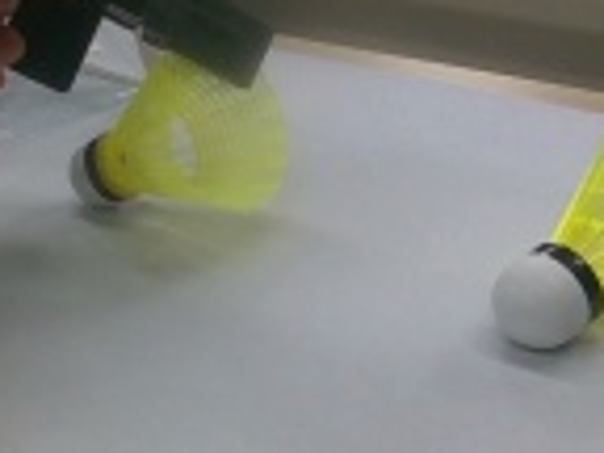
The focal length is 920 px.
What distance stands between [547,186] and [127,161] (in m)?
0.168

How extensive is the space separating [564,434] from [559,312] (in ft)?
0.119

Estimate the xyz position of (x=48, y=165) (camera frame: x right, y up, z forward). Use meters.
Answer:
(-0.109, 0.026, 0.384)

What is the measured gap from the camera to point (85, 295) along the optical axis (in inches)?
11.32

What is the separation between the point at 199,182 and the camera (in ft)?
1.070

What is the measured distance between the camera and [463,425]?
0.234 metres

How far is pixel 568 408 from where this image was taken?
9.52 inches

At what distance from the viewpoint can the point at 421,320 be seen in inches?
10.95

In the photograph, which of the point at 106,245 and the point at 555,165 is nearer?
the point at 106,245

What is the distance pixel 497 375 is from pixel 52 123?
261 millimetres

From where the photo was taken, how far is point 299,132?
426 mm

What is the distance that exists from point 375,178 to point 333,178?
0.056ft

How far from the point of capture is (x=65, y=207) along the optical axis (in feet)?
1.139

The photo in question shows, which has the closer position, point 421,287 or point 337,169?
point 421,287

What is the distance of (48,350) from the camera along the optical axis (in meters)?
0.259

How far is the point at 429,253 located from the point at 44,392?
0.462ft

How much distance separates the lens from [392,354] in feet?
0.861

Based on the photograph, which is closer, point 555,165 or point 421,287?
point 421,287

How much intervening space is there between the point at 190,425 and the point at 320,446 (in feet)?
0.111

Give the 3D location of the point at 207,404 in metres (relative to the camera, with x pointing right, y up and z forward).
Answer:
(-0.025, -0.047, 0.238)

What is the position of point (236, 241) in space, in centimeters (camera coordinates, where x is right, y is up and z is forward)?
(-2.4, -0.5, 32.3)
